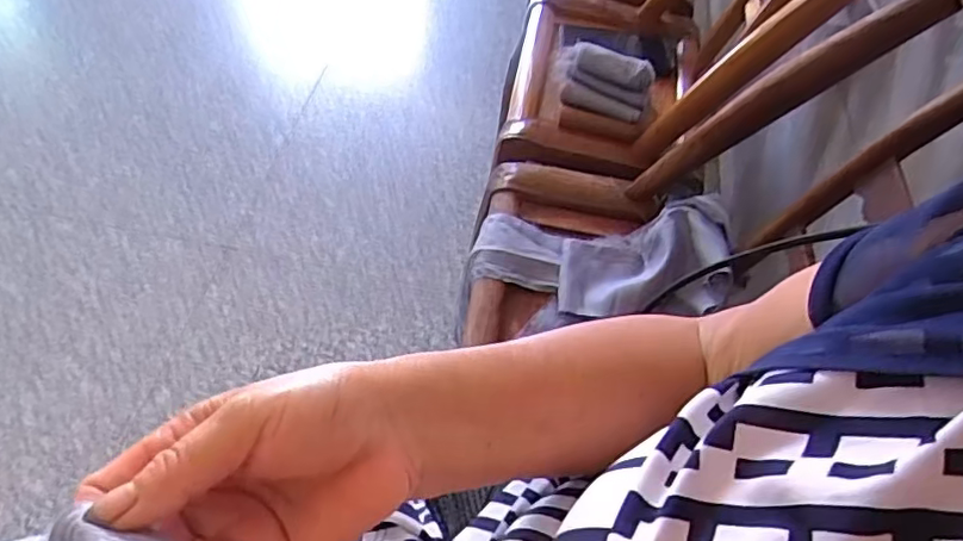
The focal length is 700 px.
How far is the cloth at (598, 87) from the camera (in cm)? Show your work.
Edge pixels: (553, 67), (650, 97)
True span ~ 13.3 cm
Span in the image = sqrt((650 - 553)**2 + (97 - 67)**2) = 102 px
Distance = focal length * true span / span in the image = 700 * 13.3 / 102 = 91.3 cm
